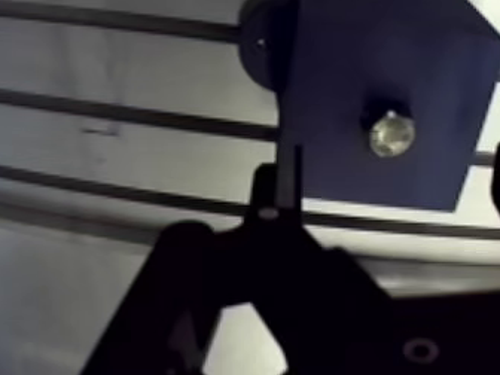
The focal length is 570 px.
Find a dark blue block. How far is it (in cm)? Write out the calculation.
Pixel: (399, 51)
Opposite edges: (287, 79), (489, 105)
Size in the image = √((489 - 287)² + (105 - 79)²) = 204 px
Real size ≈ 7.5 cm
Depth = focal length × real size / size in the image = 570 × 7.5 / 204 = 21.0 cm
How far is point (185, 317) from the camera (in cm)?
10.1
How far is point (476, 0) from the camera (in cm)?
25.7
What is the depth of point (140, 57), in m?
0.27
